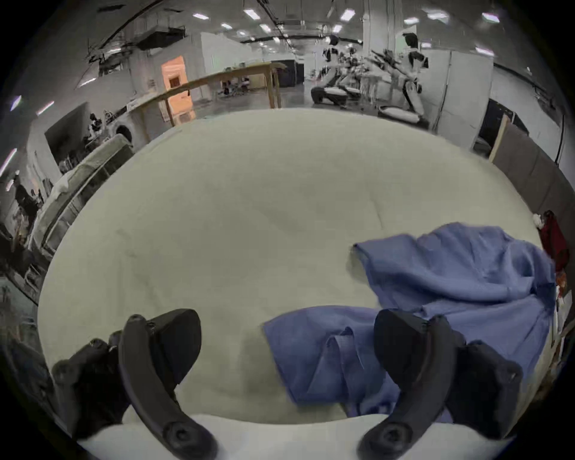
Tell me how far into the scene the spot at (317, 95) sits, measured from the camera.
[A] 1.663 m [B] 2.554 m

[B] 2.554 m

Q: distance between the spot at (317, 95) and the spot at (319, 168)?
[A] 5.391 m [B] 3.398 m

[B] 3.398 m

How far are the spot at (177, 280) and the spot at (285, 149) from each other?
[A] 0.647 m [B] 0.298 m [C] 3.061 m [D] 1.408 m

[B] 0.298 m

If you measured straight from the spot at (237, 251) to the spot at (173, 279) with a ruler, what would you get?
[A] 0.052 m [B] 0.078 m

[B] 0.078 m

